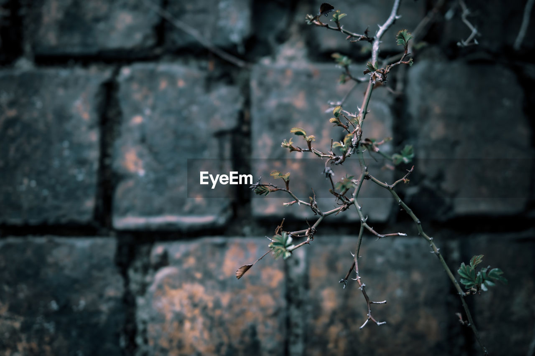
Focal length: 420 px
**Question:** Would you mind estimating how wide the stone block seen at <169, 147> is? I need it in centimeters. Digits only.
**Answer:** 9.8

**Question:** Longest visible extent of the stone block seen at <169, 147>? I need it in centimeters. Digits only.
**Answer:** 14.0

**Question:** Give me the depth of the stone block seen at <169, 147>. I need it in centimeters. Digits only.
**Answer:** 35.6

